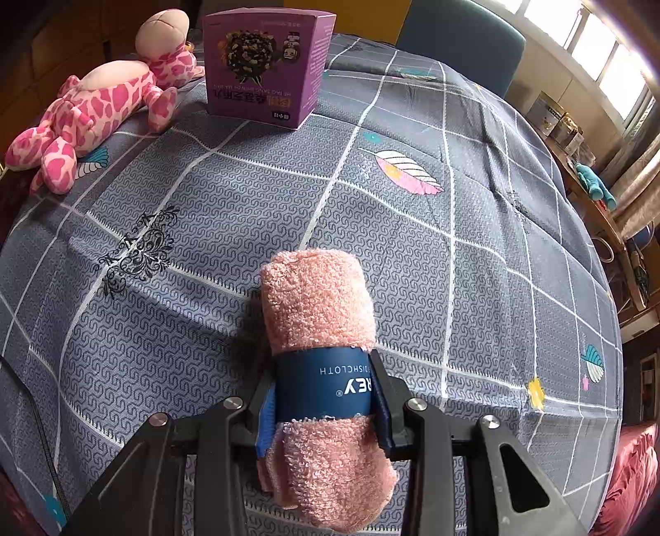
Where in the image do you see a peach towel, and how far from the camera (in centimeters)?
(318, 301), 9.9 centimeters

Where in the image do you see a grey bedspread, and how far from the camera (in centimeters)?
(453, 255), 17.3 centimeters

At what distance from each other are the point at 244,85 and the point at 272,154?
0.079m

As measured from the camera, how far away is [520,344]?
0.152 metres

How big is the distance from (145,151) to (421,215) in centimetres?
23.3

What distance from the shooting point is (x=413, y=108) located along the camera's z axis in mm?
288

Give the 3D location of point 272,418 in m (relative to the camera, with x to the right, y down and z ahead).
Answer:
(-0.019, 0.047, 0.082)

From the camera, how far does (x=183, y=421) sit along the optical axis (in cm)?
7.0

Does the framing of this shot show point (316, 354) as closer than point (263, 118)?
Yes

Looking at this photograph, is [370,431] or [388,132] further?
[388,132]

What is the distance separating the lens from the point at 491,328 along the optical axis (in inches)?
5.94

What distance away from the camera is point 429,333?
0.468 ft

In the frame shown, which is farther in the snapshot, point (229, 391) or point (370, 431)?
point (229, 391)

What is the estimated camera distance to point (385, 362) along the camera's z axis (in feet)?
0.424

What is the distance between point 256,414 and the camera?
0.238ft

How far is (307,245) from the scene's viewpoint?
15.2 cm

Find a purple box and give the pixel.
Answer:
(263, 65)

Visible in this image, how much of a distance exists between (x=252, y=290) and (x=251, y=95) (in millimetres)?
183

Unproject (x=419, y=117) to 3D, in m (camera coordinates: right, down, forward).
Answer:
(0.134, -0.239, 0.279)

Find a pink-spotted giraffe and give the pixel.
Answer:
(94, 111)

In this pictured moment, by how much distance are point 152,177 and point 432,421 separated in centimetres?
22.1
